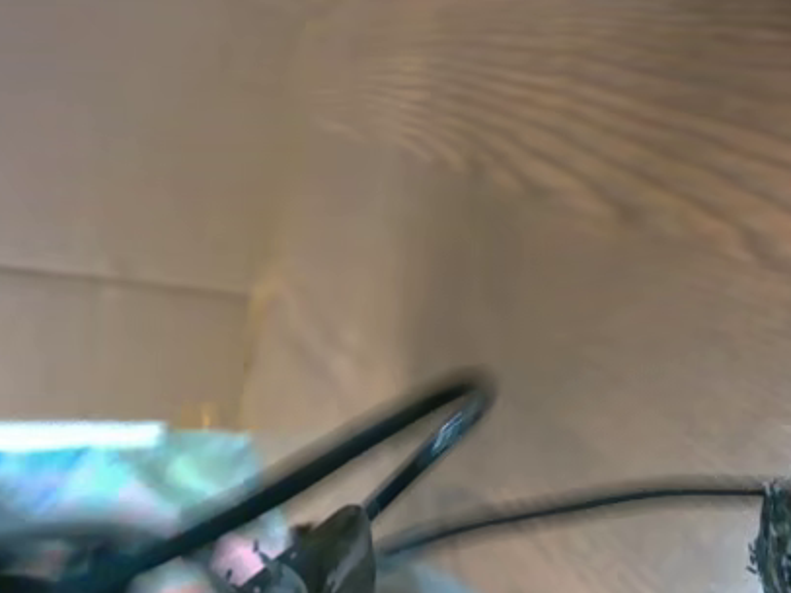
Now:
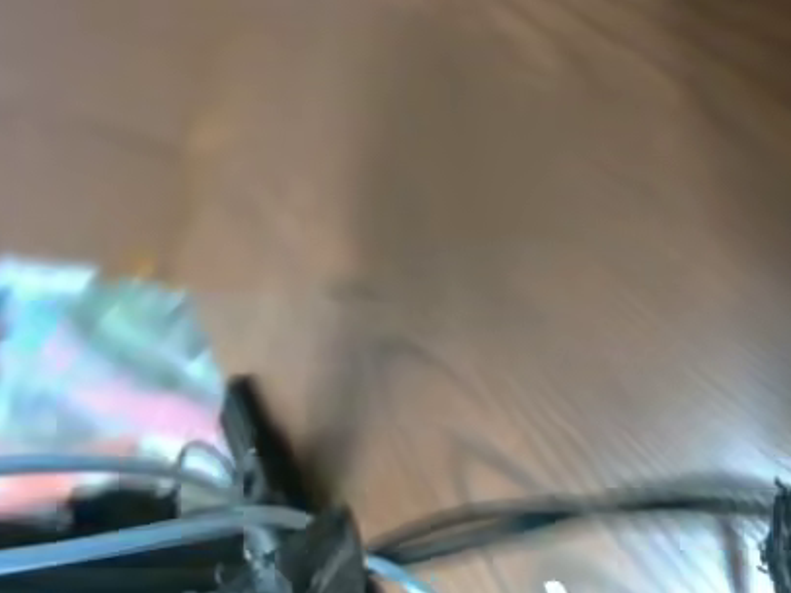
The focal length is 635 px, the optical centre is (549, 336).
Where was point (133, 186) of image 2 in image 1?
[199, 338]
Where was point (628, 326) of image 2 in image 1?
[698, 475]
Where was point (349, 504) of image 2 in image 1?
out of view
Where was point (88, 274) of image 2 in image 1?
[157, 427]
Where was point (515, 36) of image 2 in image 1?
[551, 182]
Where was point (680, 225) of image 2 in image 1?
[743, 366]
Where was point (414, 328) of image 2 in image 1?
[471, 475]
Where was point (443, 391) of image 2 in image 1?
[506, 542]
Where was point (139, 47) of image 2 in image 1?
[205, 213]
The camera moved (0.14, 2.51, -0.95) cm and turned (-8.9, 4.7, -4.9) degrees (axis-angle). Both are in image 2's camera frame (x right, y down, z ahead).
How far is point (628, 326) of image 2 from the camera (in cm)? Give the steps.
Match in image 1: (698, 475)
Lens distortion: small
With the camera's turn undone = (698, 475) rotated by (8.9, -4.7, 4.9) degrees = (633, 383)
Disparity in y = 383 - 326 = 57 px
Pixels from centre = 383 - 336 = 47 px
Depth = (focal length * move down - pixels from centre * move ahead) / disparity = (635 * 2.51 - 47 * (-0.95)) / 57 = (1593.85 - (-44.65)) / 57 = 1638.5 / 57 = 28.7 cm
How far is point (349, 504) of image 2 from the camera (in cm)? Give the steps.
Match in image 1: out of view, so can't triangulate
Depth ~ 47.6 cm
